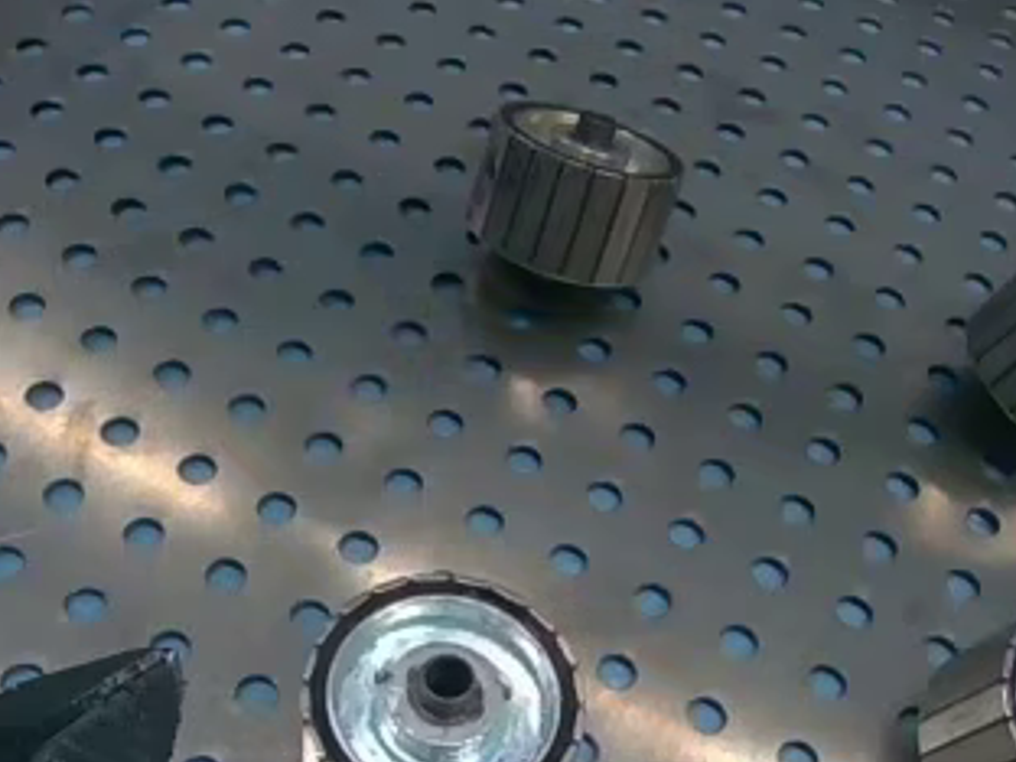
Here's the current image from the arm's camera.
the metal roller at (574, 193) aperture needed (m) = 0.036
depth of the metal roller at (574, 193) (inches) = 9.6
